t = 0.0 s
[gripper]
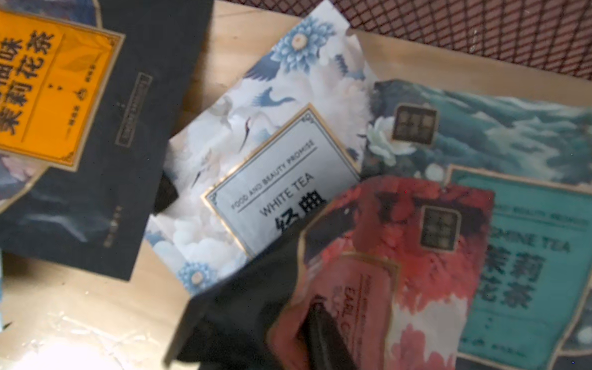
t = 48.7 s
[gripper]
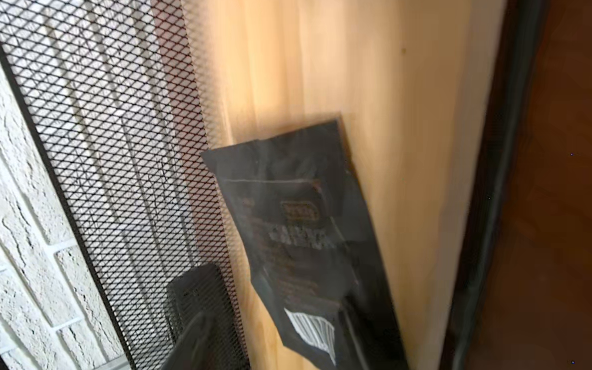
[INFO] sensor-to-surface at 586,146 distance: 4.8 centimeters
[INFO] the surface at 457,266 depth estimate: 7.3 centimeters
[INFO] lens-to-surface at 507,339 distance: 7.2 centimeters
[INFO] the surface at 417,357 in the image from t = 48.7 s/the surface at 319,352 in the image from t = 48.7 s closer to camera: the surface at 417,357 in the image from t = 48.7 s
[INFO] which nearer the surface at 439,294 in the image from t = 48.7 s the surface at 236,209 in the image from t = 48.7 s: the surface at 439,294 in the image from t = 48.7 s
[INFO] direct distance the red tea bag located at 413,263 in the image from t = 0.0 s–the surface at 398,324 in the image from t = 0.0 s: 1.4 centimeters
